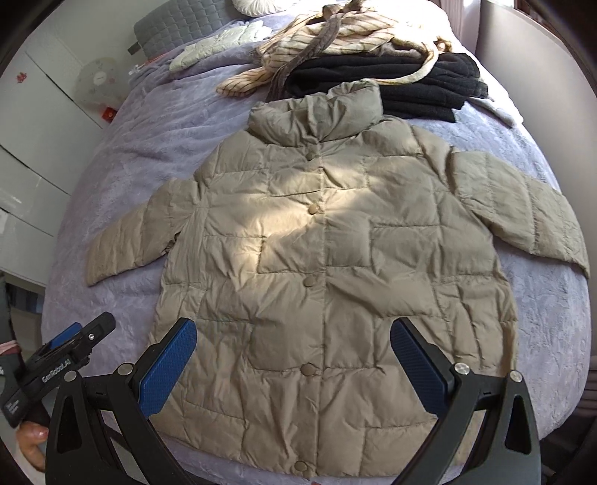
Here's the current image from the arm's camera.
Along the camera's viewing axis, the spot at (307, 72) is 36.9 cm out.
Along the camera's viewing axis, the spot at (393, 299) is 23.5 cm out.
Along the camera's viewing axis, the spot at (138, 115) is 78.9 cm out.
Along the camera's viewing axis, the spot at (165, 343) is 8.5 cm out.
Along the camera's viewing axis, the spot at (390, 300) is 23.5 cm out.
